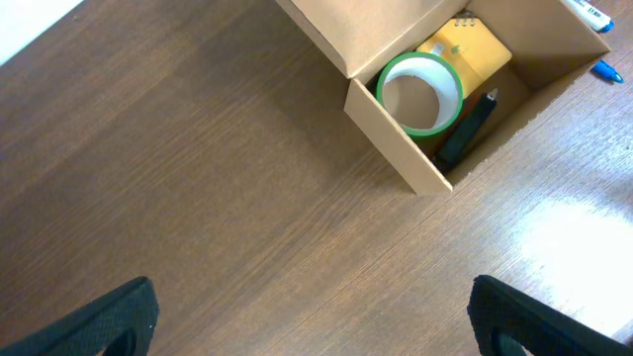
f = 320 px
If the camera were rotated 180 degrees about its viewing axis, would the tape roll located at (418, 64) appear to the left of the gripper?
Yes.

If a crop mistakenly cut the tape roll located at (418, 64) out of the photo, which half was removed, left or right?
Right.

